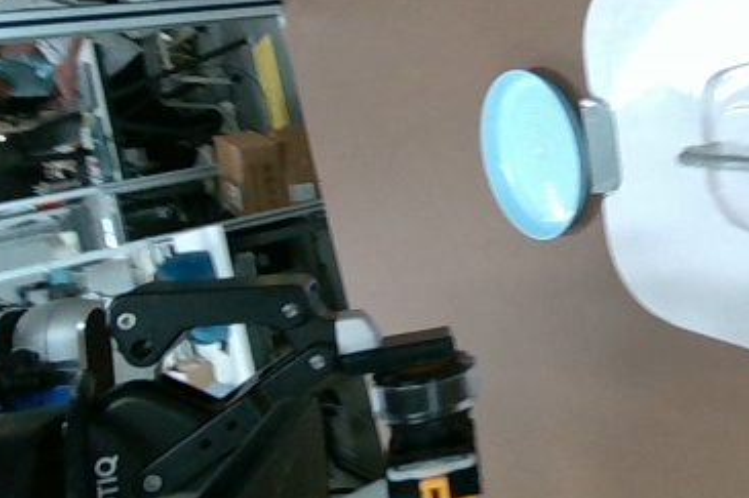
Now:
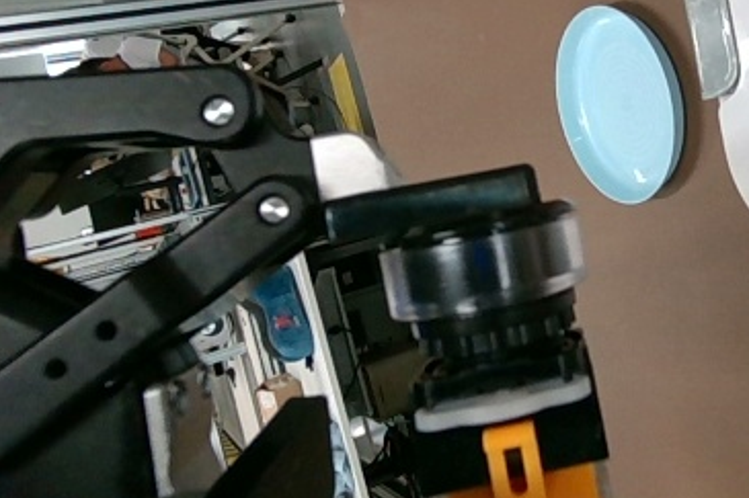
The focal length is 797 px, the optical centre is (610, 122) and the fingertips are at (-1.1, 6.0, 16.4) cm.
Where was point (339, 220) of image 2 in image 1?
[349, 364]
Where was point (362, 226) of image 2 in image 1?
[361, 368]
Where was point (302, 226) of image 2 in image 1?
[330, 369]
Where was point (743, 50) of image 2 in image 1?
[624, 162]
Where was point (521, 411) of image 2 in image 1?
[440, 472]
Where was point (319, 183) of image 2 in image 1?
[338, 344]
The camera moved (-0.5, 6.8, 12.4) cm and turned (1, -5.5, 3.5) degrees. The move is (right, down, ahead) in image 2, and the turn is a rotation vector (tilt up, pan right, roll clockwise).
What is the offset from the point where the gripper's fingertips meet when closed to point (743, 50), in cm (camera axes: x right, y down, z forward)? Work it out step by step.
In image 1: (624, 162)
Lens distortion: small
With the camera's turn undone = (624, 162) rotated by (-1, 5.5, -3.5) degrees = (704, 173)
Disparity in y = 173 - 50 = 123 px
Pixels from centre = 173 - 122 = 51 px
Depth = (focal length × move down - pixels from centre × move ahead) / disparity = (797 × 6.8 - 51 × 12.4) / 123 = (5419.6 - 632.4) / 123 = 4787.2 / 123 = 38.9 cm
Right of the camera = (x - centre x) × depth / focal length = (743 - 610) × 38.9 / 797 = 6.5 cm
Down from the camera = (y - centre y) × depth / focal length = (50 - 122) × 38.9 / 797 = -3.5 cm
Offset = (right, down, depth) - fingertips = (6.5, -3.5, 38.9) - (-1.1, 6.0, 16.4) = (7.6, -9.5, 22.5) cm
If I closed now, would that point be between the fingertips? no
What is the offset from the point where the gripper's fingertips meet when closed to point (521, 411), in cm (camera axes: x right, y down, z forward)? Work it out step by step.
In image 1: (440, 472)
Lens distortion: too large to triangulate
Depth by eye ≈ 13.5 cm
Right of the camera = (x - centre x) × depth / focal length = (521 - 610) × 13.5 / 797 = -1.5 cm
Down from the camera = (y - centre y) × depth / focal length = (411 - 122) × 13.5 / 797 = 4.9 cm
Offset = (right, down, depth) - fingertips = (-1.5, 4.9, 13.5) - (-1.1, 6.0, 16.4) = (-0.4, -1.1, -2.9) cm
If I closed now, would that point be between the fingertips? maybe
